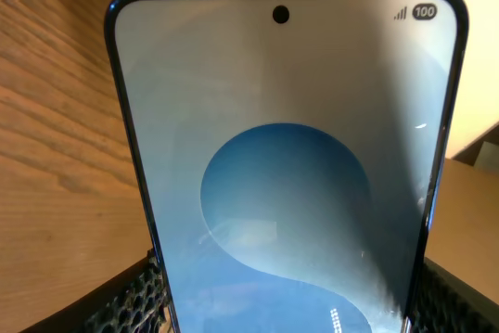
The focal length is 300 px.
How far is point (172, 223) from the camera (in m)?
0.082
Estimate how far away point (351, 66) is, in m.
0.065
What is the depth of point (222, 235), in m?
0.083
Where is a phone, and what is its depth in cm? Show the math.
Pixel: (286, 95)
Endpoints: (135, 166), (441, 166)
Apparent size = 441 - 135 = 306 px
True size: about 7.6 cm
Depth = focal length * true size / apparent size = 300 * 7.6 / 306 = 7.5 cm
